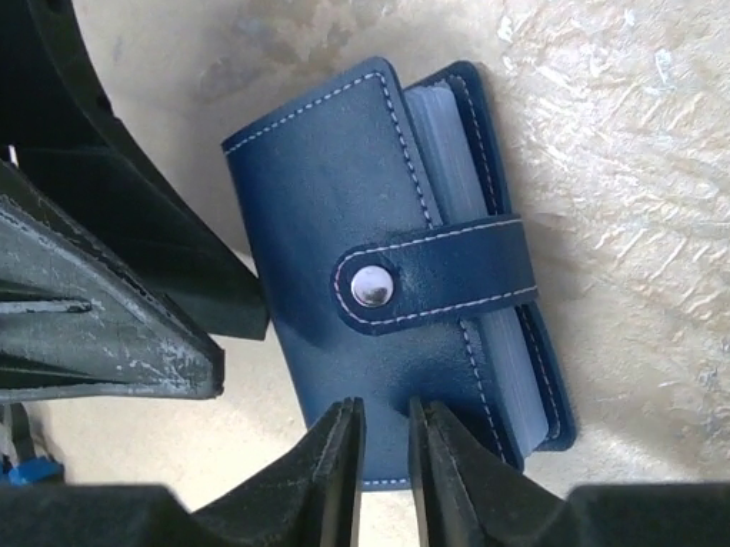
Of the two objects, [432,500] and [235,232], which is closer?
[432,500]

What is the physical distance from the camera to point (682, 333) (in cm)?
13.9

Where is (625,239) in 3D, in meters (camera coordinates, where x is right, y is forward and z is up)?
(0.062, 0.144, 0.008)

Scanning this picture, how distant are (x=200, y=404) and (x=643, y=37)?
0.21m

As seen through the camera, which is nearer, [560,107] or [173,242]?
[560,107]

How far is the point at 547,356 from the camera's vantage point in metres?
0.15

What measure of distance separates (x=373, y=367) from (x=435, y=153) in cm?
5.6

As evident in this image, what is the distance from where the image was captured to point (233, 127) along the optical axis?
221mm

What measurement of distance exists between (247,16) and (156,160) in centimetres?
7.3

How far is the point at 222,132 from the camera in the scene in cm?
22.5

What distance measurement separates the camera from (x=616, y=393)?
150mm

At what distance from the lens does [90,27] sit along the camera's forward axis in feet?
0.87

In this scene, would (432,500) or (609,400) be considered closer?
(432,500)

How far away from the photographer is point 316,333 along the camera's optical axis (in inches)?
6.69

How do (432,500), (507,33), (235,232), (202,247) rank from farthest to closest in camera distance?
(235,232), (202,247), (507,33), (432,500)

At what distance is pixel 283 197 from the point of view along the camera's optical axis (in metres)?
0.17

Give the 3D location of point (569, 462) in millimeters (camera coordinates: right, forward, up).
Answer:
(54, 161, -50)

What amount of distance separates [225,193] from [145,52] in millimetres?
69

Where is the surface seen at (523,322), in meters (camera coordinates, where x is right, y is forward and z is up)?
(0.039, 0.152, -0.012)

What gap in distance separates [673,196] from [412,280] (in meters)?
0.06

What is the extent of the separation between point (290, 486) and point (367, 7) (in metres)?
0.14

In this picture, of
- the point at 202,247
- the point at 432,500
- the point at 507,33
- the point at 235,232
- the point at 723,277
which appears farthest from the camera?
the point at 235,232

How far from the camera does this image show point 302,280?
170 millimetres
